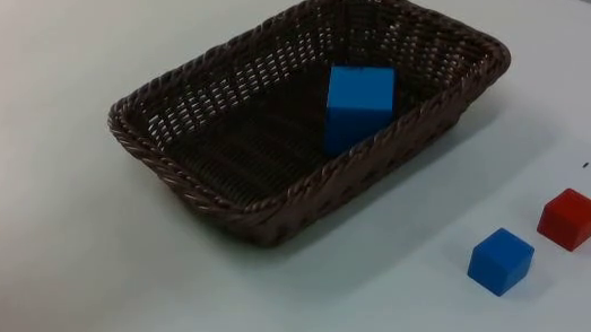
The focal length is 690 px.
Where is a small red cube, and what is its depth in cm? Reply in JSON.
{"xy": [567, 216], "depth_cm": 48.9}
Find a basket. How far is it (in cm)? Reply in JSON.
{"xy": [197, 192], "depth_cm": 47.5}
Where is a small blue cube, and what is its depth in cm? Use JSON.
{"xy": [501, 261], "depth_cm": 46.6}
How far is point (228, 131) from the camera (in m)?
0.61
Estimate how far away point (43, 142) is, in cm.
63.4
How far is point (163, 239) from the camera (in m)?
0.54
